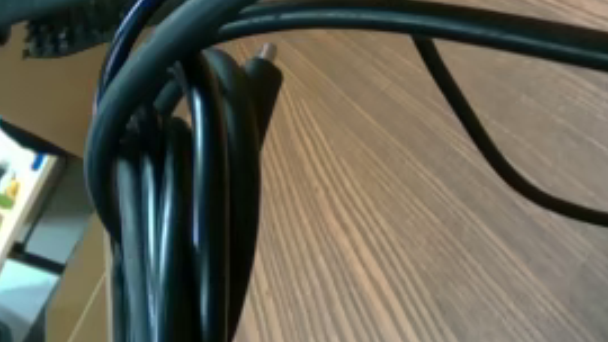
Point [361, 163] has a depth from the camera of 15.6 inches.
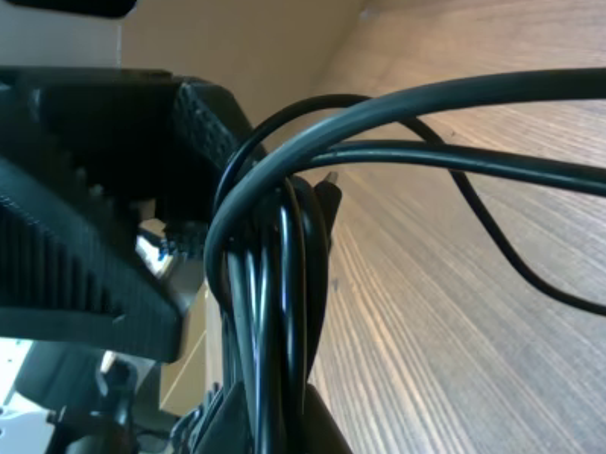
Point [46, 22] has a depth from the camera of 5.1 inches.
